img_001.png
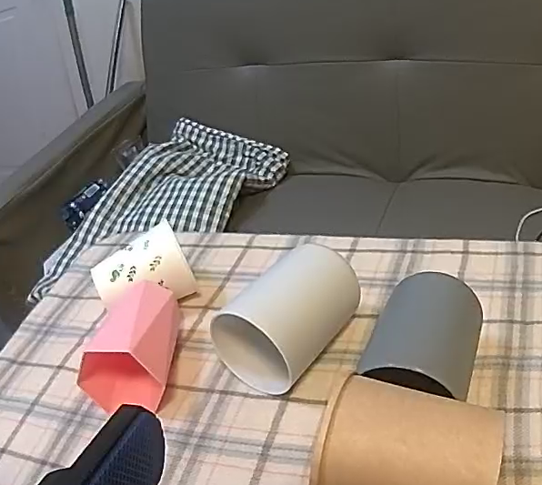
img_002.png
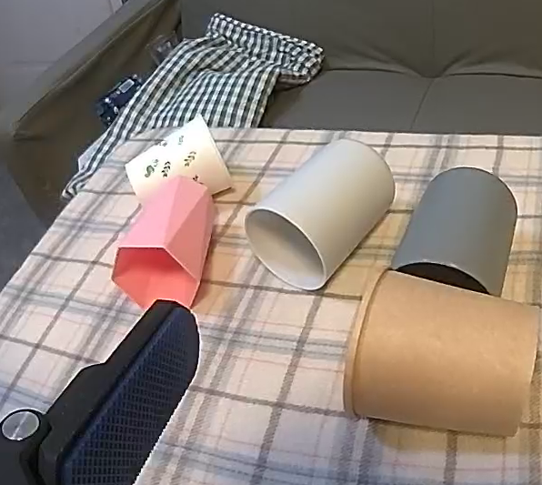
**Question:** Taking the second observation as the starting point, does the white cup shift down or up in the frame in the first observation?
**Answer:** down

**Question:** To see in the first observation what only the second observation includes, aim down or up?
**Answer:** down

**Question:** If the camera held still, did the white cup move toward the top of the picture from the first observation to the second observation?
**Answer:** yes

